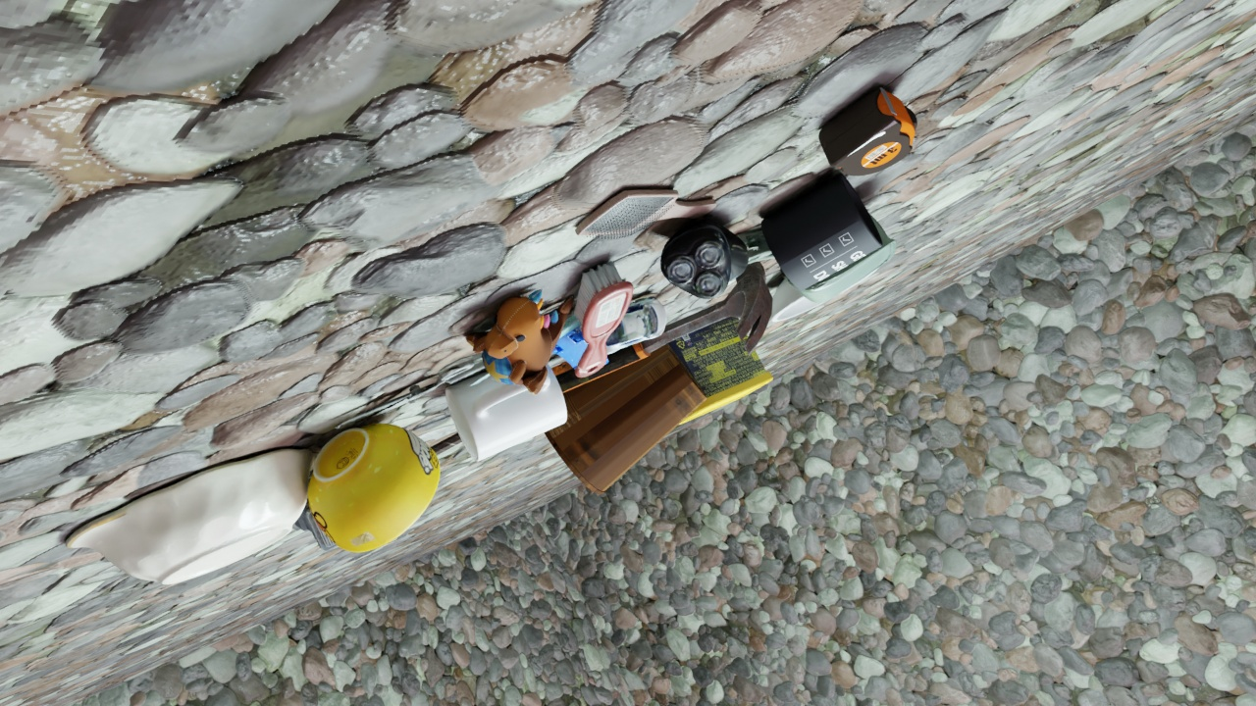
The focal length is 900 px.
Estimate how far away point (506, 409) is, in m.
0.787
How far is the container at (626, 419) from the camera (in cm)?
105.8
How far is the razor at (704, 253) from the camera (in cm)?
71.2
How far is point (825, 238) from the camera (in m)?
0.750
